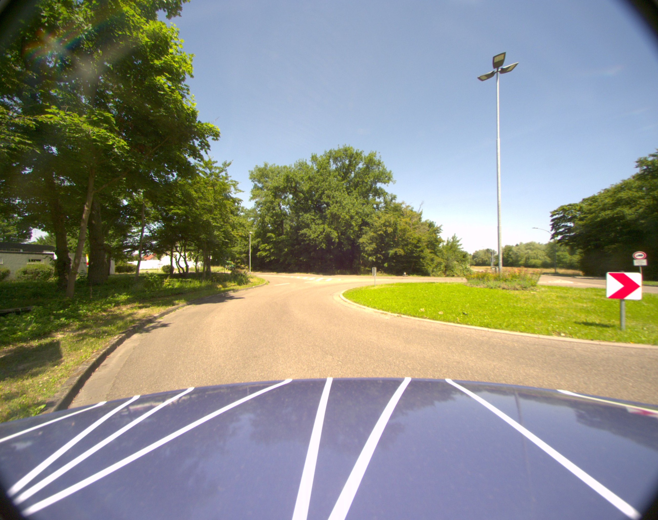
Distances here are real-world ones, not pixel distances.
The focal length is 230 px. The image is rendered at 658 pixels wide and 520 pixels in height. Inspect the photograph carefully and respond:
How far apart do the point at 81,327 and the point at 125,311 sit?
2.23m

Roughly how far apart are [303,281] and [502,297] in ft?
48.8

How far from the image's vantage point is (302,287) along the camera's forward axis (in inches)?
616

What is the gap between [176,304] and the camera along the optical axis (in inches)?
363

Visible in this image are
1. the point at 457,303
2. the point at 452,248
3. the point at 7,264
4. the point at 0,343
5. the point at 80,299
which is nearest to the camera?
the point at 0,343

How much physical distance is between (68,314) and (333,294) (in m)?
9.41

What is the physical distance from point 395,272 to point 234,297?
21407 millimetres

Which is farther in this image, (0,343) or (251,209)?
(251,209)

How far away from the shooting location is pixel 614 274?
27.9 meters

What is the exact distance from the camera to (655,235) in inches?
881

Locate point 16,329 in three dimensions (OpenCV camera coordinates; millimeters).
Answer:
(-6877, 1471, 5064)

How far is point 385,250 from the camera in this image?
30.3m

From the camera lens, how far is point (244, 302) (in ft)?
32.6

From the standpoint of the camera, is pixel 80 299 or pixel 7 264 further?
pixel 7 264

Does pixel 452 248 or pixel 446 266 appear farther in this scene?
pixel 452 248

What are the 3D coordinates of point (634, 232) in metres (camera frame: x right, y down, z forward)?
(33.14, -3.24, 25.21)

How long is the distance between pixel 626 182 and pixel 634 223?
5.07 meters

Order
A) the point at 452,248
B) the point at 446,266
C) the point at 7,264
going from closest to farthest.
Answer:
the point at 7,264, the point at 446,266, the point at 452,248

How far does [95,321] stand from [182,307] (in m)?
2.43

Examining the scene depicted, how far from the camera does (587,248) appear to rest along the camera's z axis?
30.8 meters

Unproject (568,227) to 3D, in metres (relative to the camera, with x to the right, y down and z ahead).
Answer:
(34.81, -5.15, 33.77)

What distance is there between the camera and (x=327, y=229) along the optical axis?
27.4m

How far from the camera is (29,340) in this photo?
15.2ft
